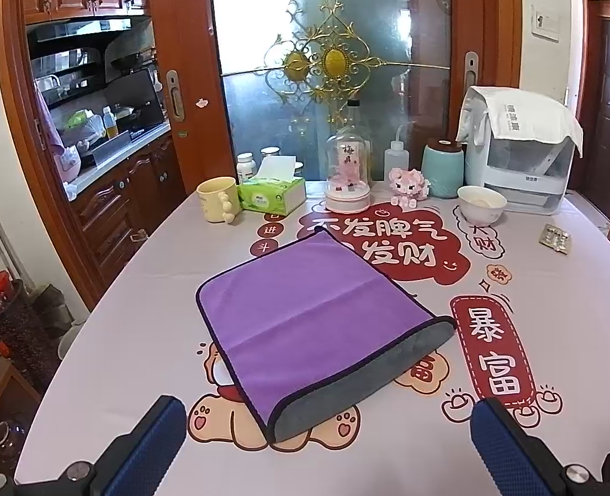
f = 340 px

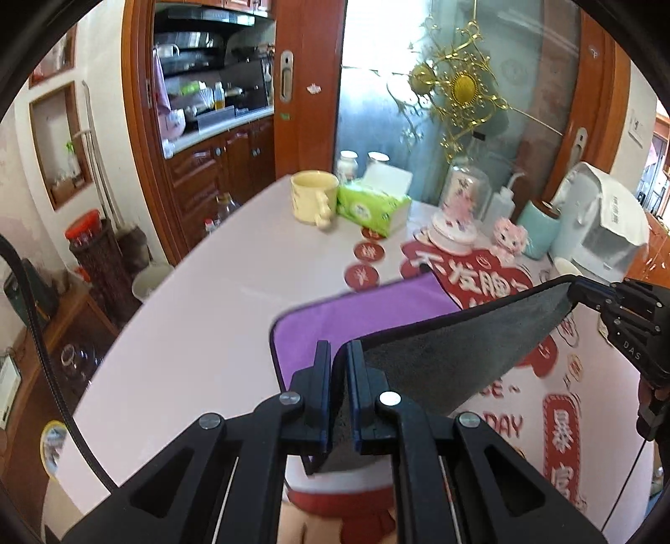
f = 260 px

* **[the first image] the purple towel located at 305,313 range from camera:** 503 mm.
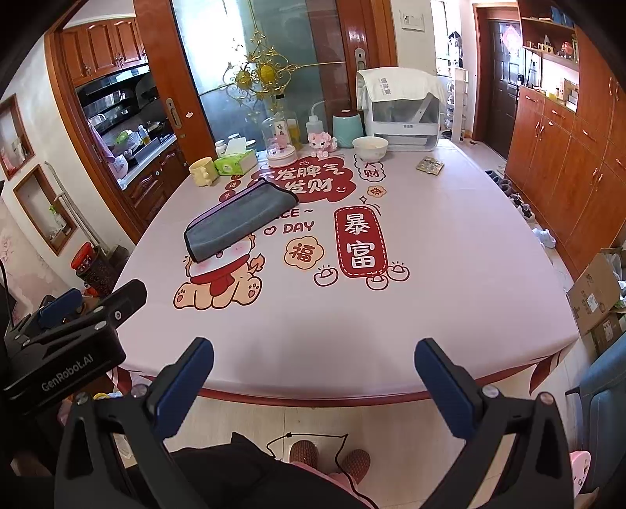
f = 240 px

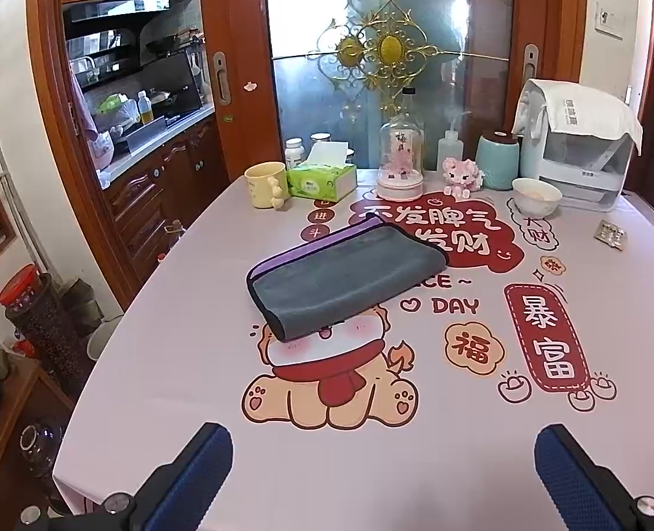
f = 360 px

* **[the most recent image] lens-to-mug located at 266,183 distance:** 771 mm.
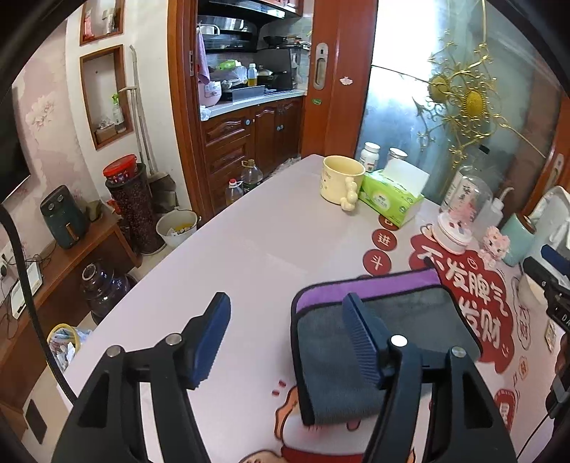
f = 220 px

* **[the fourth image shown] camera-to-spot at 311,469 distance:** 335 mm.
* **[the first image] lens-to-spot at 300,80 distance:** 852 mm.
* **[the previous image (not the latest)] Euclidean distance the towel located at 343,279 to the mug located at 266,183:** 332 mm.
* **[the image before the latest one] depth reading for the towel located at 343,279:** 559 mm.
